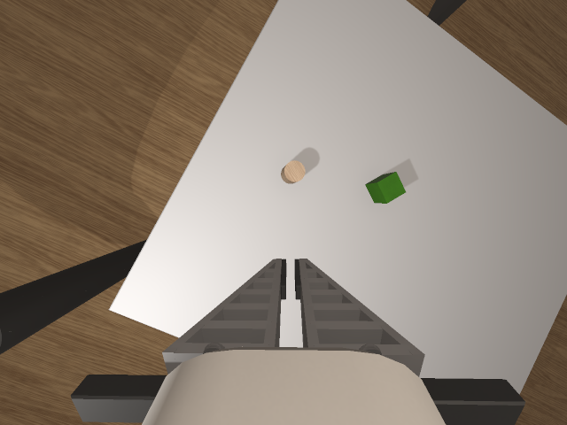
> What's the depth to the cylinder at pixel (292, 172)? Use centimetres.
Close to 36.9cm.
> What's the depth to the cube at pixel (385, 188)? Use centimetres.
Close to 39.3cm.
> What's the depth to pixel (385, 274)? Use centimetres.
Close to 44.5cm.
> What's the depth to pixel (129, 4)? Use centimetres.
Close to 107.4cm.
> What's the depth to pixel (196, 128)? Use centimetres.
Close to 114.4cm.
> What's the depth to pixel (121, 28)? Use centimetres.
Close to 107.3cm.
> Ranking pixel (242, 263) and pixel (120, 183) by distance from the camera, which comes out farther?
Farther: pixel (120, 183)
